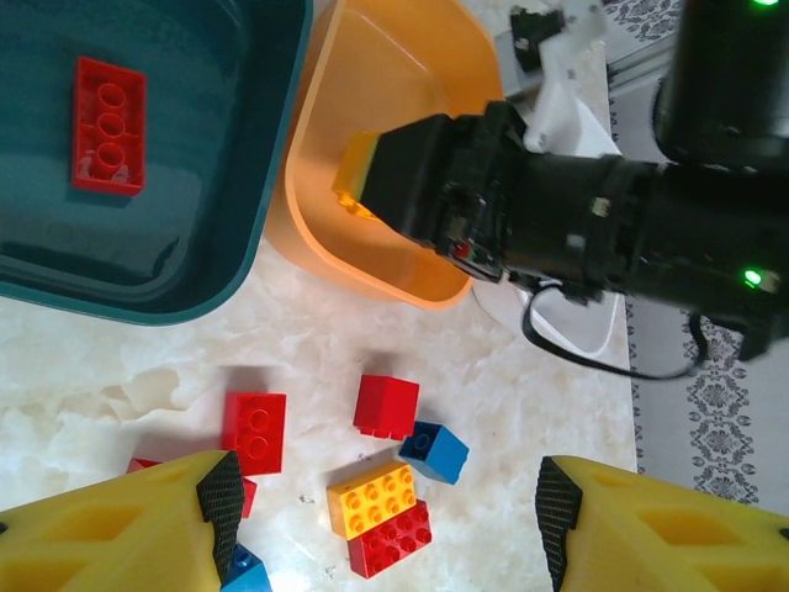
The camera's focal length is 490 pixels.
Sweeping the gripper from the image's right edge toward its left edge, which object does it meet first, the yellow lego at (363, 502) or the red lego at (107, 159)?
the yellow lego
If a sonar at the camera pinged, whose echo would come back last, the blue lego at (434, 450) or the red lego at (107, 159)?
the blue lego
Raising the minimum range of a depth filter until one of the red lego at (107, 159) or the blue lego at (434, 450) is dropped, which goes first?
the red lego
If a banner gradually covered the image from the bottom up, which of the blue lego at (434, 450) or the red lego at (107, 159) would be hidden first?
the blue lego
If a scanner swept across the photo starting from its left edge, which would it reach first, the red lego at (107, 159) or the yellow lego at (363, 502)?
the red lego
